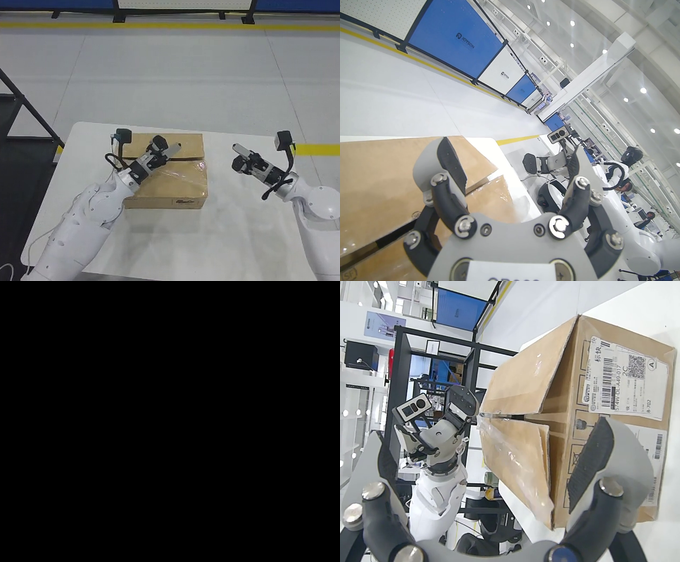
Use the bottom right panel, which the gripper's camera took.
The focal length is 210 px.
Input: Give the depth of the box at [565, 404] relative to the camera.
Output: About 0.237 metres
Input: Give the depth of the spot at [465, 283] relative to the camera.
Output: About 3.125 metres
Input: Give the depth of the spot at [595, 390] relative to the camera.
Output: About 0.243 metres
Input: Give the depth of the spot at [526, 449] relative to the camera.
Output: About 0.284 metres
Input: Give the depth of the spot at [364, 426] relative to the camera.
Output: About 5.041 metres
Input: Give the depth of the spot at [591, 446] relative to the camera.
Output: About 0.095 metres
